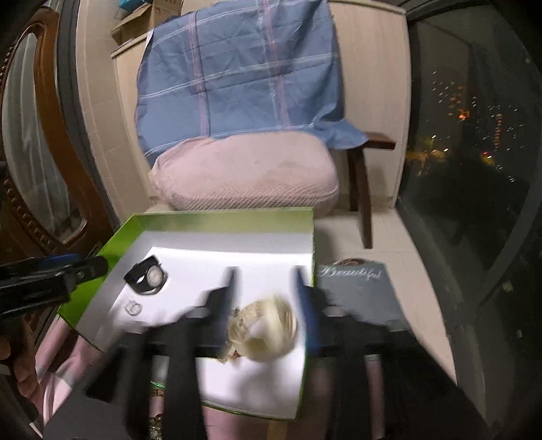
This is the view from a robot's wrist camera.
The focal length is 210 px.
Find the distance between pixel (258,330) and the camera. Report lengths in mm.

160 mm

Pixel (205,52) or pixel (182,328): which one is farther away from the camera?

pixel (205,52)

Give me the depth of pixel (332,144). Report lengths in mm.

665 mm

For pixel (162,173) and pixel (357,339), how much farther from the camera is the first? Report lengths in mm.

313 mm

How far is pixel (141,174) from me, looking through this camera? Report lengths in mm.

1174 mm

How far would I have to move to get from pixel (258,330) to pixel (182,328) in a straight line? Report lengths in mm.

104 mm

